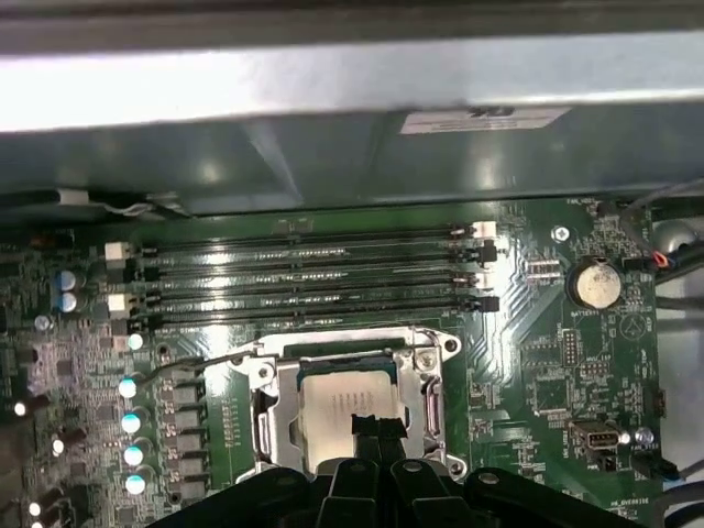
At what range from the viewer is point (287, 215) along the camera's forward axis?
0.192 m

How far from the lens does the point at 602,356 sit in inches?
7.86

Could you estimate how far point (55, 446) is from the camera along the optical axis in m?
0.180

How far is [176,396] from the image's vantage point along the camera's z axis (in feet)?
0.611

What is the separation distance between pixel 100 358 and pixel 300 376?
0.295 ft

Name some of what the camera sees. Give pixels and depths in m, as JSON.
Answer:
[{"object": "green motherboard", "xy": [528, 364], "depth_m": 0.198}, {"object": "socket", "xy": [428, 369], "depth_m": 0.190}]

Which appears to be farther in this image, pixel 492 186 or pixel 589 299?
pixel 589 299

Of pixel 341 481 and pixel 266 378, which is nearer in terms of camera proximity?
pixel 341 481

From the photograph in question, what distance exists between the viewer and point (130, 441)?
0.192 metres

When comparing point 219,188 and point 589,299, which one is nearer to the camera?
point 219,188

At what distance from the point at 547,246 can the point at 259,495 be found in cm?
16.0

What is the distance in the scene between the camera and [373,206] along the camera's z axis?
0.191 metres

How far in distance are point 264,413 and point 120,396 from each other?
6.7 cm

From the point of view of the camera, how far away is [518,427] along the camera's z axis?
19.9 centimetres

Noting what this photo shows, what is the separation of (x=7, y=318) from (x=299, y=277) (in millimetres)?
130

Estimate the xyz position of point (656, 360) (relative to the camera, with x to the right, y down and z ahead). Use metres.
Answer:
(0.142, 0.042, 0.201)

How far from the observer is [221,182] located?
14.7 cm

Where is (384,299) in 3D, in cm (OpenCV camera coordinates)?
(1.4, 1.3, 19.4)
